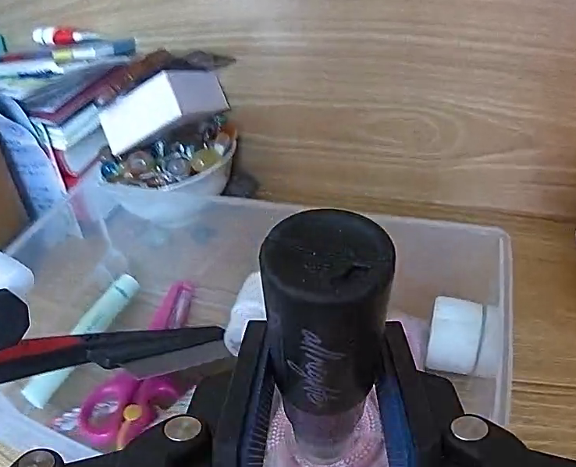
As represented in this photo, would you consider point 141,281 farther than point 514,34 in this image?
Yes

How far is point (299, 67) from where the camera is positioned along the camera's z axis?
0.342m

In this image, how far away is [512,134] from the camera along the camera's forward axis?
1.018 feet

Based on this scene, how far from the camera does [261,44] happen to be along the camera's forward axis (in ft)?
1.120

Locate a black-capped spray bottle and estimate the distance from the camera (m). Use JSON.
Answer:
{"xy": [329, 303], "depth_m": 0.078}

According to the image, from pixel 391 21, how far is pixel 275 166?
0.155 meters

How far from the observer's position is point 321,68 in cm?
33.6

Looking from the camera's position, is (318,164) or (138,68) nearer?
(138,68)

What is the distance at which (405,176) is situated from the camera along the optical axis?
0.361 m

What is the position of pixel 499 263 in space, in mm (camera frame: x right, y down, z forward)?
(94, 14, 201)

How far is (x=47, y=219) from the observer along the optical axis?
0.262m

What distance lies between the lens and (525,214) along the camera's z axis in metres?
0.339

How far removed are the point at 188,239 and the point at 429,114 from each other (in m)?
0.188

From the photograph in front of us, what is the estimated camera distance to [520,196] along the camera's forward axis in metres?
0.334

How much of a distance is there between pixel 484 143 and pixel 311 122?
13.2 centimetres

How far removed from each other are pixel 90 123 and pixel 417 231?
0.255 metres

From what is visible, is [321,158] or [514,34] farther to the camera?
[321,158]

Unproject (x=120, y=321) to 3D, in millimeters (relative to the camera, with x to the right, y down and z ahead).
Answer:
(-108, 57, 294)
